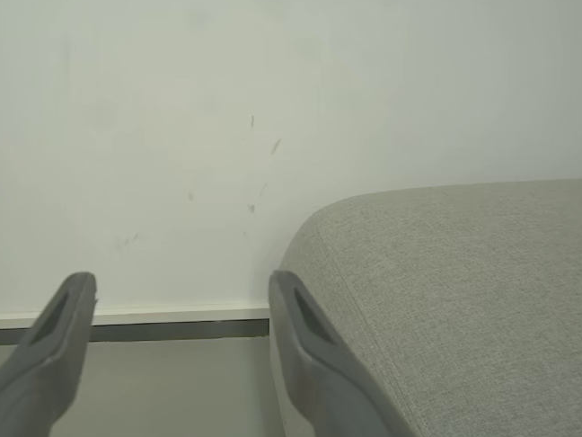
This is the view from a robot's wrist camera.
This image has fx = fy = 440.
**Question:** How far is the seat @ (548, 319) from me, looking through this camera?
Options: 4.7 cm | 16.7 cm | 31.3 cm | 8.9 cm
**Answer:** 31.3 cm

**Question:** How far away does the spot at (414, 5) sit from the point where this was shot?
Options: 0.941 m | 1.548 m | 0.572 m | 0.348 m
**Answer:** 0.572 m

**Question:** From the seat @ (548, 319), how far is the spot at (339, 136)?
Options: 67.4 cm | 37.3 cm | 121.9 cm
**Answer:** 37.3 cm

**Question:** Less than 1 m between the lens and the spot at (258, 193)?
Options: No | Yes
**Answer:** Yes

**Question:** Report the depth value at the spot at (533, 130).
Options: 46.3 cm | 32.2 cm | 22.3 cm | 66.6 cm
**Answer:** 66.6 cm

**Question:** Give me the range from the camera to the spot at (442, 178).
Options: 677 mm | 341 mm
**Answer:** 677 mm

